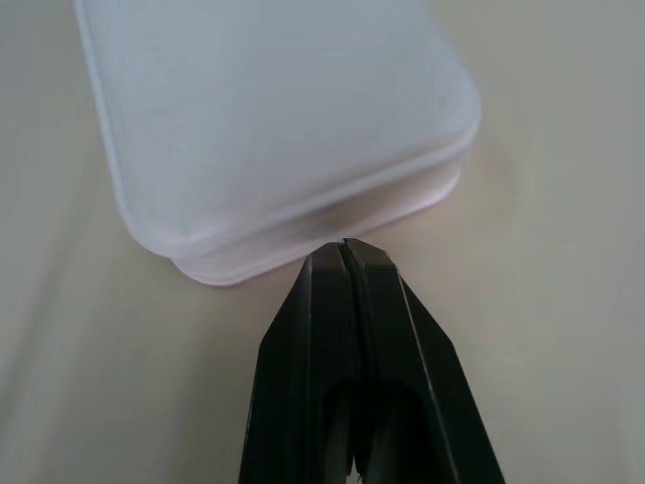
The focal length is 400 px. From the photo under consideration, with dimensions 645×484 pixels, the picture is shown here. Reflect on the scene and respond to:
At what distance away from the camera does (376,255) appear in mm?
77

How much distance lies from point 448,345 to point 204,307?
67 millimetres

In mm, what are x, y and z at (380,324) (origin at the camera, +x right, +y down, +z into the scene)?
(10, 13, 61)

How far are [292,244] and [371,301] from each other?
0.04m

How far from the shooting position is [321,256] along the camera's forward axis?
0.08 m

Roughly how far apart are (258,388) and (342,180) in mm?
46

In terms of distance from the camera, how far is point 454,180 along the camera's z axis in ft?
0.34

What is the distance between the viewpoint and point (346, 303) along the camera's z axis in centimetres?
6.6

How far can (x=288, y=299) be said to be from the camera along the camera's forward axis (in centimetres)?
7.3

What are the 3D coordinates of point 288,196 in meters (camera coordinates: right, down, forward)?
(-0.006, -0.010, 0.085)

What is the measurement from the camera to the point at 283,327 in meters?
0.07

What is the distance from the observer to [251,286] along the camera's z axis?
106 millimetres

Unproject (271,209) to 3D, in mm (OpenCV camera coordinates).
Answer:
(-10, -7, 85)

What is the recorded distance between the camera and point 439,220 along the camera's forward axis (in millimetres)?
106

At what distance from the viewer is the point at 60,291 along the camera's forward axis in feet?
0.38
